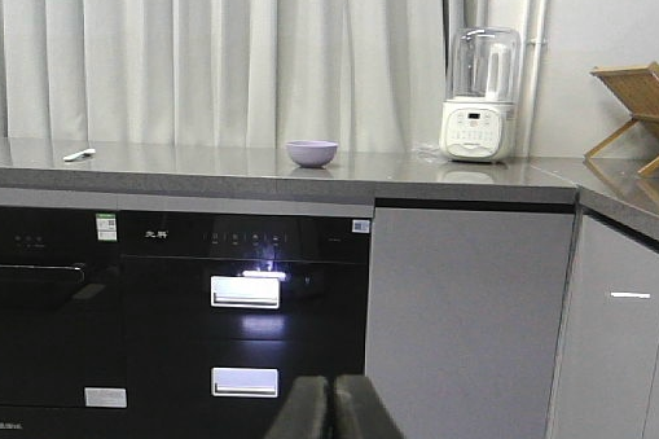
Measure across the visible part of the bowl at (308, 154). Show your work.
True span ≈ 11.1 cm
Opposite edges: (289, 154), (334, 154)
Apparent span = 334 - 289 = 45 px
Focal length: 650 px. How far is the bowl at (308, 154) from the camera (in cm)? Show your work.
Depth = focal length · true span / apparent span = 650 · 11.1 / 45 = 160.3 cm
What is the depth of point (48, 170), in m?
1.448
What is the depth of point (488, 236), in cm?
141.7
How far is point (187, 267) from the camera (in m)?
1.523
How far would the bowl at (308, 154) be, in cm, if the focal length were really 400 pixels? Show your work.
Depth = focal length · true span / apparent span = 400 · 11.1 / 45 = 98.7 cm
